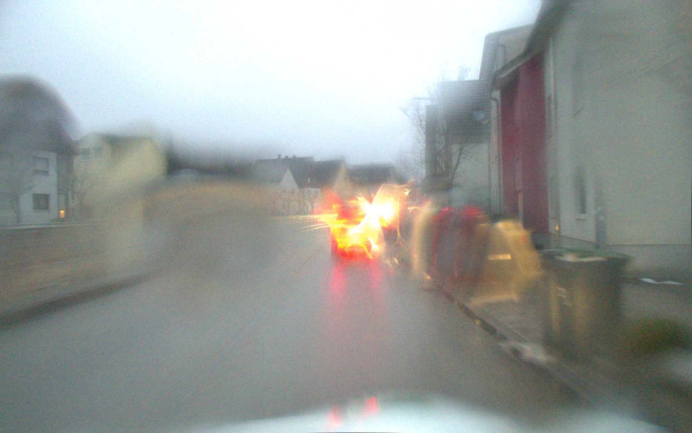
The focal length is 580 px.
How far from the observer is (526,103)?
70.5ft

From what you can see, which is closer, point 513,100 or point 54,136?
point 513,100

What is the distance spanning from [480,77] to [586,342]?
42.9 feet

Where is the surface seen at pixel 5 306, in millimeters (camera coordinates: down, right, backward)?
(1263, -4917, -8273)

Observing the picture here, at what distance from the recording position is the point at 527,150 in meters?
21.5

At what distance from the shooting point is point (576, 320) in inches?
244

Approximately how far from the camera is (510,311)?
29.6 feet

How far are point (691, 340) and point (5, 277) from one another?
9.14 m

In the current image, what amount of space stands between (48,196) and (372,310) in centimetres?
4435

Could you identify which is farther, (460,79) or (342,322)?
(460,79)

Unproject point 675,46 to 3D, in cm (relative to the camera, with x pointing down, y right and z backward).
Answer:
(-135, 274, -493)

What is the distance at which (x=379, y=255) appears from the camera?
1999 cm

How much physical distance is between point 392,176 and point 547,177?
22.9m

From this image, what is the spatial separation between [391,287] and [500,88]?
14.0 meters

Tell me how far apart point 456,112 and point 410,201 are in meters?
26.5

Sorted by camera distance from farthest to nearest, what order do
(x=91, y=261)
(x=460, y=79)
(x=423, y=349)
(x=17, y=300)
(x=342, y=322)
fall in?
(x=460, y=79), (x=91, y=261), (x=17, y=300), (x=342, y=322), (x=423, y=349)

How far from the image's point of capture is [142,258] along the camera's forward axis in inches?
578

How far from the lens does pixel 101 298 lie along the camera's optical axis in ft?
32.8

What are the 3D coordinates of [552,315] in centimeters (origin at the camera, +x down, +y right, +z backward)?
(111, 229, -665)

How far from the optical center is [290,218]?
45007 millimetres

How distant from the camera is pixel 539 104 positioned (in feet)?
70.3

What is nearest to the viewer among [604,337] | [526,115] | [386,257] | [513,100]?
[604,337]

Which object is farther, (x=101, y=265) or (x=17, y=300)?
(x=101, y=265)
